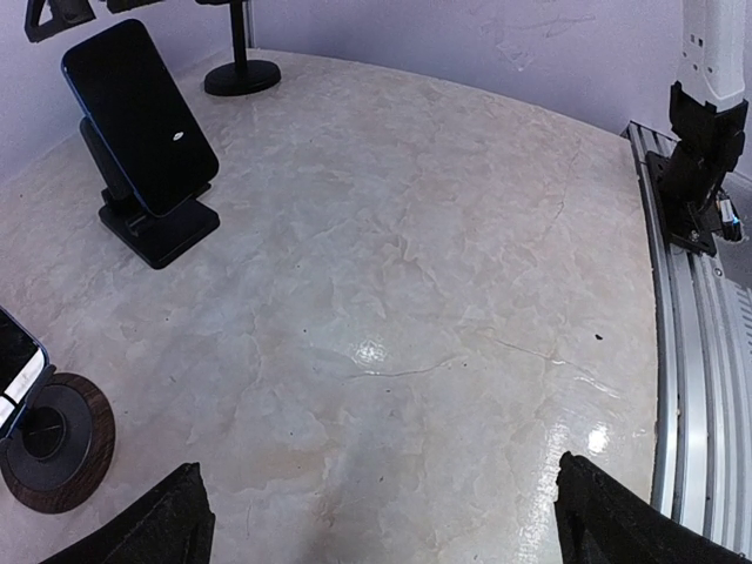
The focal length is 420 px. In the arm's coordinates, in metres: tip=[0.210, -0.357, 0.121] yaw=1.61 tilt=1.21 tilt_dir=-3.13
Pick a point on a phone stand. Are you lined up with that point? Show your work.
Phone stand: at (159, 229)
Where the gripper would land if lowered straight down: (369, 543)
Gap right in the picture ~ -0.172 m
Gap up in the picture ~ 0.218 m
Picture right, in the arm's axes = (cos(yaw), sin(yaw)) = (cos(1.61), sin(1.61)) = (-0.039, 0.999)
Picture up, in the arm's axes = (-sin(yaw), cos(yaw)) = (-0.999, -0.039)
Move = gap right * picture right + gap up * picture up = -0.172 * (-0.039, 0.999) + 0.218 * (-0.999, -0.039) = (-0.211, -0.180) m
New position = tip + move = (0.210, -0.357) + (-0.211, -0.180) = (-0.001, -0.537) m
Distance to move = sqrt((-0.211)**2 + (-0.180)**2) = 0.277 m
Lined up (within 0.02 m)? 0.277 >= 0.02, so no
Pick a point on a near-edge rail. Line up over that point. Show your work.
Near-edge rail: at (693, 388)
Where the gripper would land if lowered straight down: (369, 543)
Gap right in the picture ~ 0.240 m
Gap up in the picture ~ 0.076 m
Picture right, in the arm's axes = (cos(yaw), sin(yaw)) = (cos(1.61), sin(1.61)) = (-0.039, 0.999)
Picture up, in the arm's axes = (-sin(yaw), cos(yaw)) = (-0.999, -0.039)
Move = gap right * picture right + gap up * picture up = 0.240 * (-0.039, 0.999) + 0.076 * (-0.999, -0.039) = (-0.085, 0.237) m
New position = tip + move = (0.210, -0.357) + (-0.085, 0.237) = (0.125, -0.120) m
Distance to move = sqrt((-0.085)**2 + 0.237**2) = 0.252 m
Lined up to begin with (within 0.02 m)? 0.252 >= 0.02, so no
